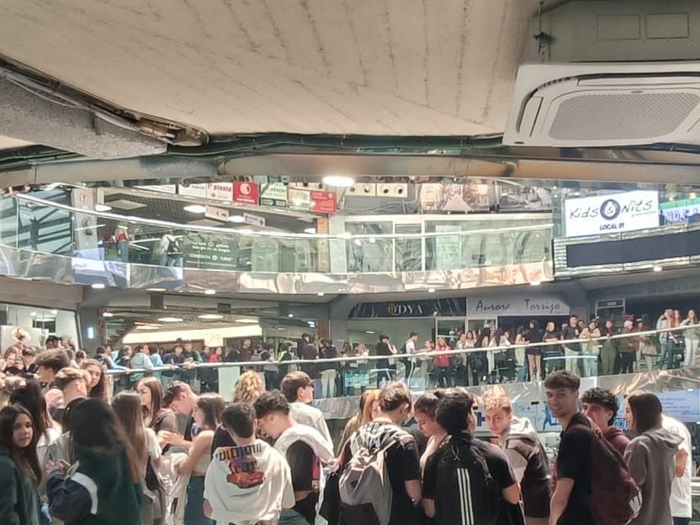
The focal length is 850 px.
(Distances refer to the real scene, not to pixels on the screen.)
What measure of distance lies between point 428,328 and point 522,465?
80.1 feet

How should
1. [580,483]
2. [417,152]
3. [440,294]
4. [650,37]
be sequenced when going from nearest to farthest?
[650,37]
[580,483]
[417,152]
[440,294]

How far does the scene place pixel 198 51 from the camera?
3.78 metres

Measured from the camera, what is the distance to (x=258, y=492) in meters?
4.52

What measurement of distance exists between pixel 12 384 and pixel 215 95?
328 centimetres

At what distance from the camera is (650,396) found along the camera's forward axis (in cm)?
472

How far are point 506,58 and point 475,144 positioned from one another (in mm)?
1388

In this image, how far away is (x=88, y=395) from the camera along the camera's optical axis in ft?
18.6

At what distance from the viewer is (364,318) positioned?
2935cm

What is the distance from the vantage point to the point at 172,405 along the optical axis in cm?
707

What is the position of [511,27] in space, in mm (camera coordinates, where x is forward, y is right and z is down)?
(3426, 653, -930)

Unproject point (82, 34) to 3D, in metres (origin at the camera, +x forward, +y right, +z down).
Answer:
(3.66, -1.07, -0.91)

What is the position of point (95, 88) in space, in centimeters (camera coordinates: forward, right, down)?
(443, -124, -85)

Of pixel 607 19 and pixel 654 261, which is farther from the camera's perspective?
pixel 654 261

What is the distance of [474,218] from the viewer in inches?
1272

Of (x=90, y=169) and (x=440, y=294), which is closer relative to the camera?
(x=90, y=169)

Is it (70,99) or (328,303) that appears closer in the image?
(70,99)

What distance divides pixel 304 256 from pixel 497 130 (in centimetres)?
2087

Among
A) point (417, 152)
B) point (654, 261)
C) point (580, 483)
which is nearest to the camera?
point (580, 483)

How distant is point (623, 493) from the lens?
4230 mm

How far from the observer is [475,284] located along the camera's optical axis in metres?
25.9

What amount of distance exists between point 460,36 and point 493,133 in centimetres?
150

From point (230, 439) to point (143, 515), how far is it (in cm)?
110
